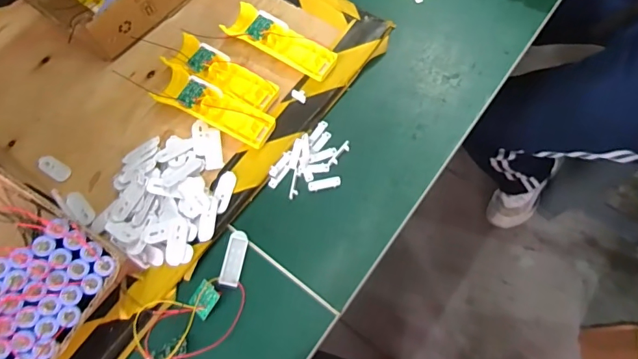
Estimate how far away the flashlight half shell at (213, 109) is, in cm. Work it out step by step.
Edges: (167, 81), (267, 139)
Actual span ≈ 14.3 cm
Span in pixels = √((267 − 167)² + (139 − 81)²) = 116 px
Focal length ≈ 430 px
Distance = focal length × actual span / span in pixels = 430 × 14.3 / 116 = 53.0 cm
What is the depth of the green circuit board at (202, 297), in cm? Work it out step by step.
Edges: (214, 283), (194, 314)
Actual span ≈ 3.8 cm
Span in pixels = √((214 − 194)² + (314 − 283)²) = 37 px
Distance = focal length × actual span / span in pixels = 430 × 3.8 / 37 = 44.2 cm
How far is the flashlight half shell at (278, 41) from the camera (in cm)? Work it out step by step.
Edges: (236, 17), (333, 67)
Actual span ≈ 14.6 cm
Span in pixels = √((333 − 236)² + (67 − 17)²) = 109 px
Distance = focal length × actual span / span in pixels = 430 × 14.6 / 109 = 57.6 cm
